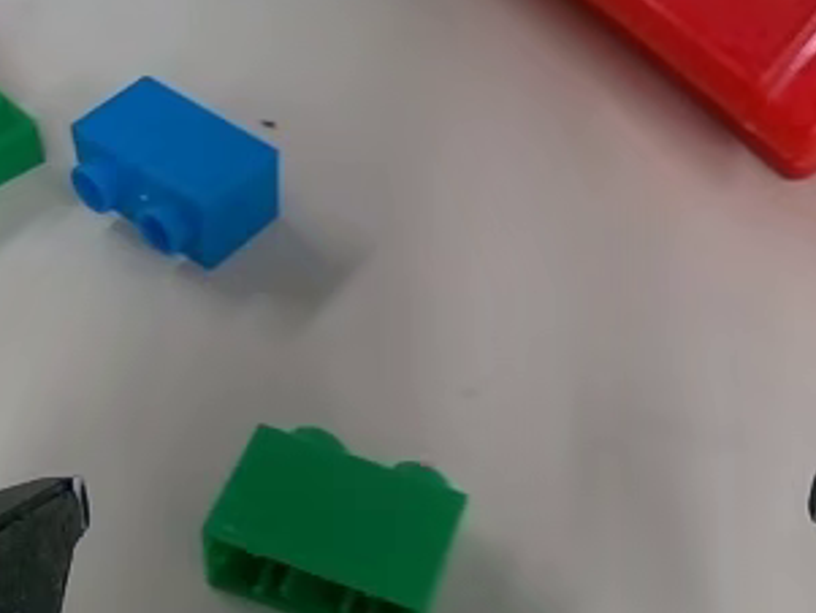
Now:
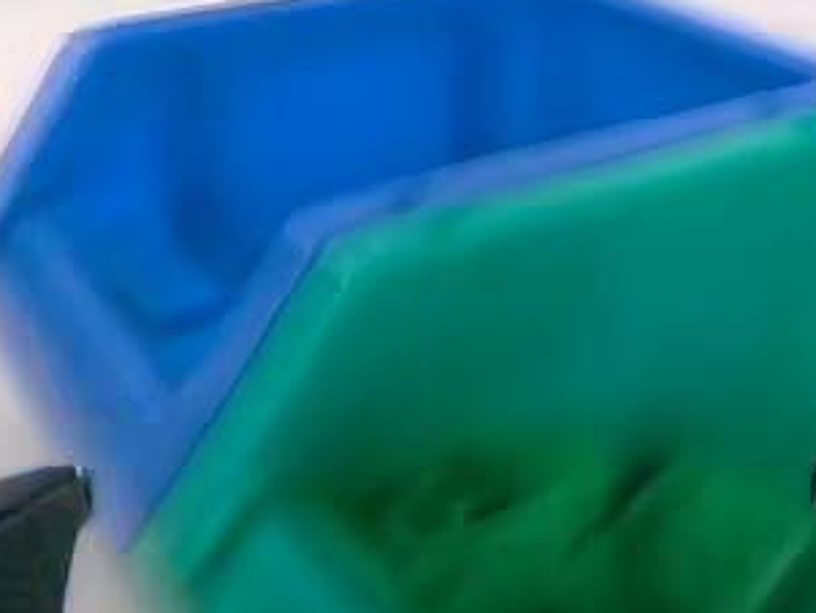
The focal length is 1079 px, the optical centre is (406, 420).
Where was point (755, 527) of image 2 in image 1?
out of view
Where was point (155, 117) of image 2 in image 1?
out of view
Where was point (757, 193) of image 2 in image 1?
out of view
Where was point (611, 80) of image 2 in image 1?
out of view
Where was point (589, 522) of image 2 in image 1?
out of view
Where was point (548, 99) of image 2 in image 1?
out of view
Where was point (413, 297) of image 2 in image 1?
out of view
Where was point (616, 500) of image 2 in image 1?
out of view
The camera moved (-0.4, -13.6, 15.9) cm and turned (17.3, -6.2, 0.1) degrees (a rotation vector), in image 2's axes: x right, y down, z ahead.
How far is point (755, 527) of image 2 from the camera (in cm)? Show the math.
Match in image 1: out of view, so can't triangulate
Depth ≈ 19.6 cm
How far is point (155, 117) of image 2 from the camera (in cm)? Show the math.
Match in image 1: out of view, so can't triangulate
Depth ≈ 26.5 cm
